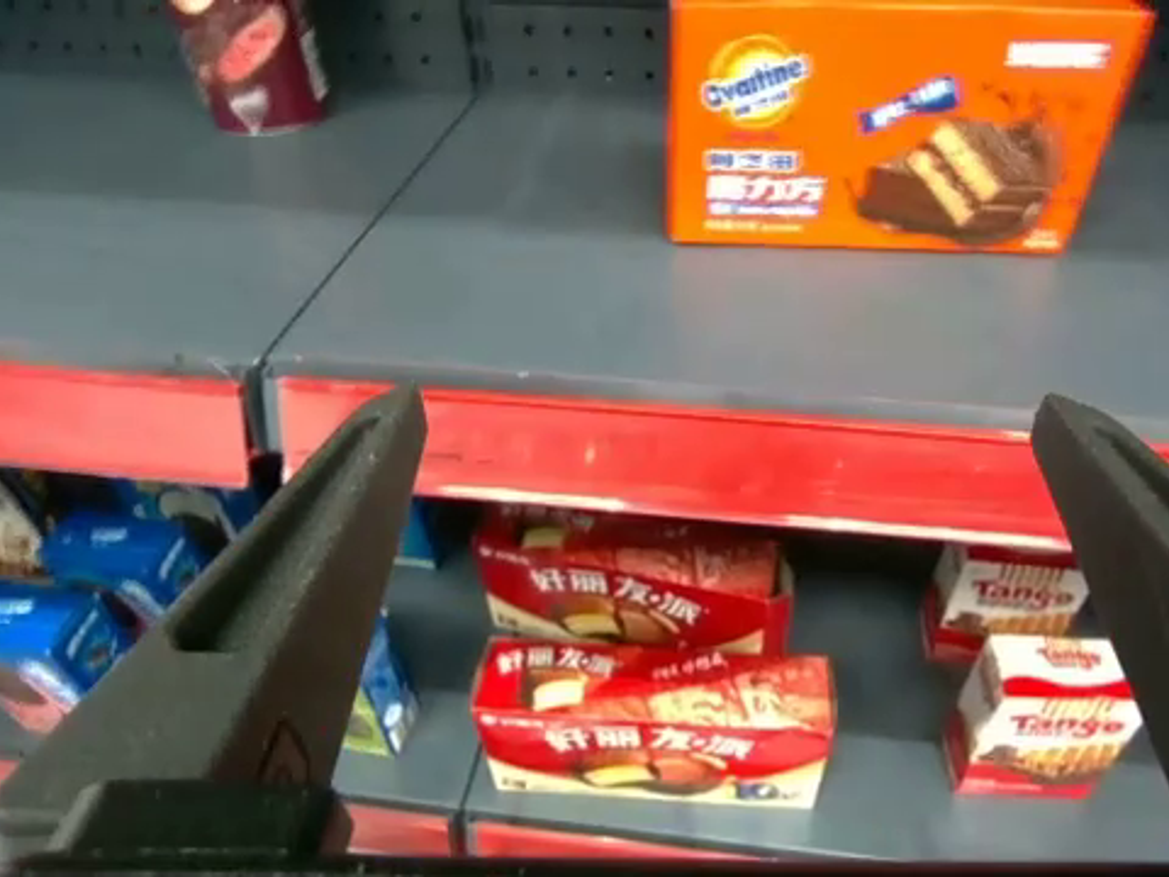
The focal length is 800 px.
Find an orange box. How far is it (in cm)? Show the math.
Pixel: (909, 123)
Endpoints: (668, 127), (1111, 127)
Size in the image = 1111 - 668 = 443 px
True size ≈ 17.8 cm
Depth = focal length · true size / size in the image = 800 · 17.8 / 443 = 32.1 cm
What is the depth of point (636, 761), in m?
0.558
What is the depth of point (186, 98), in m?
0.526
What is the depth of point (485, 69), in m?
0.512
